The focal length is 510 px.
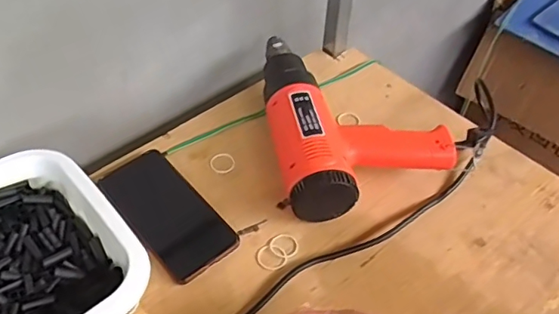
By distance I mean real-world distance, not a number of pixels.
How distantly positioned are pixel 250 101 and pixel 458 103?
0.833 m

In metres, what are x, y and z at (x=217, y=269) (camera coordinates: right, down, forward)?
(-0.062, 0.112, 0.509)

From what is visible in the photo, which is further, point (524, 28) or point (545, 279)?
point (524, 28)

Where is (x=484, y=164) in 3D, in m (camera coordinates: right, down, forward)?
(0.245, 0.009, 0.612)

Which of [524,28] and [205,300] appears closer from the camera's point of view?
[205,300]

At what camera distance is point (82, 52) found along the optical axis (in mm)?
569

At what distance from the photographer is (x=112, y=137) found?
62.6 centimetres

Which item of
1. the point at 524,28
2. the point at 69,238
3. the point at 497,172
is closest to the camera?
the point at 69,238

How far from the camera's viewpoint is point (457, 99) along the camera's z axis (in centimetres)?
132.0

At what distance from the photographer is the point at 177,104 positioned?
26.40 inches

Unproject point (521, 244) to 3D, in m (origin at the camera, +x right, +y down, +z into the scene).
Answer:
(0.253, 0.092, 0.535)

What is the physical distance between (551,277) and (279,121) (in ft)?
1.065

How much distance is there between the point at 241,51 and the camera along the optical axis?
72.5cm

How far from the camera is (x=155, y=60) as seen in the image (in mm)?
628

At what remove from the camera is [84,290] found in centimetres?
44.4

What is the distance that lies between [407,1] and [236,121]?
21.41 inches

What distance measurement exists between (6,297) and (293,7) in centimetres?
54.1

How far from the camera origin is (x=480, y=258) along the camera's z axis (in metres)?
0.525

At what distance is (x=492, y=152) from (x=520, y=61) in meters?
0.716

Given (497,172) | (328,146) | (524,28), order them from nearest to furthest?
1. (328,146)
2. (497,172)
3. (524,28)

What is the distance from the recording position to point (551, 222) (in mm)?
555

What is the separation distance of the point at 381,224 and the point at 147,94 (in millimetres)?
323

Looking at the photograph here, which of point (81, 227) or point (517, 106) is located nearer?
point (81, 227)
